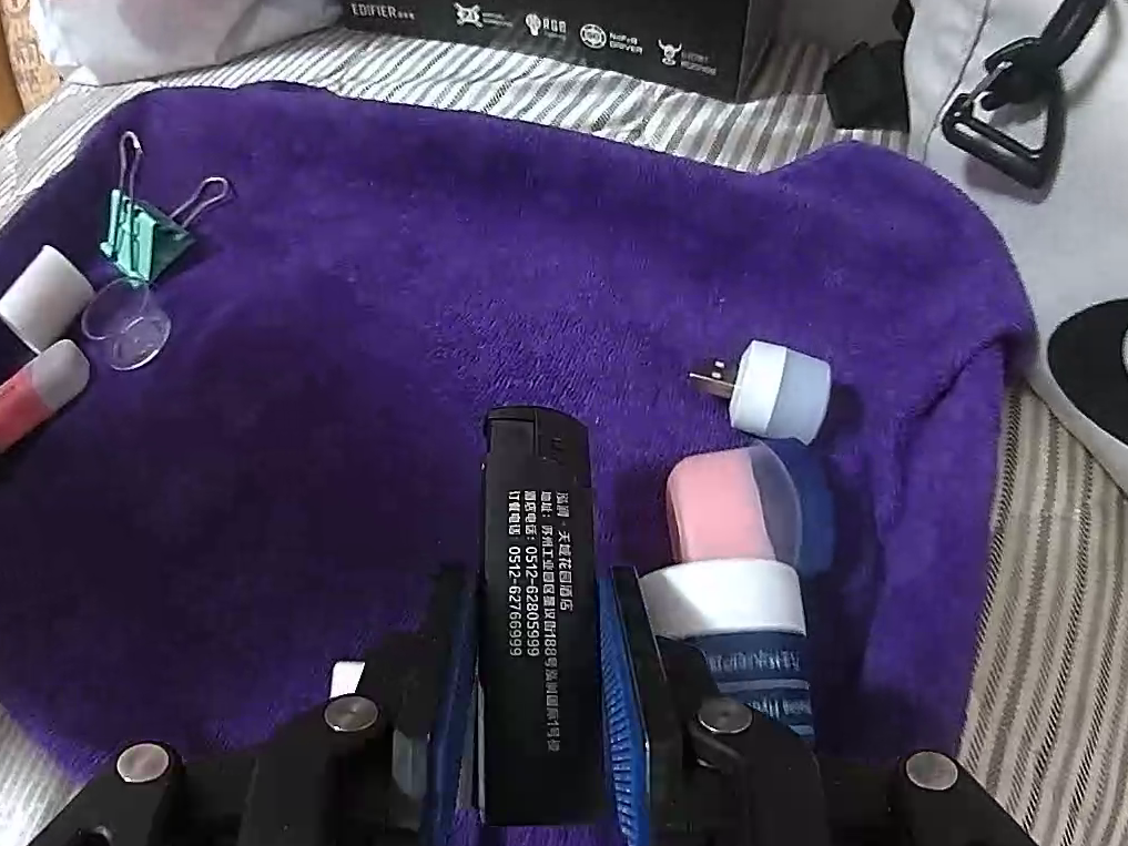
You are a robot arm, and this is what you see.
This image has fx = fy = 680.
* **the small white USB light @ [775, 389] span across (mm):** 23
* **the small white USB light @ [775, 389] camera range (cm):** 15.7
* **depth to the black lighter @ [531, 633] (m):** 0.114
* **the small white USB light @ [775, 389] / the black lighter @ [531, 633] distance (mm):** 84
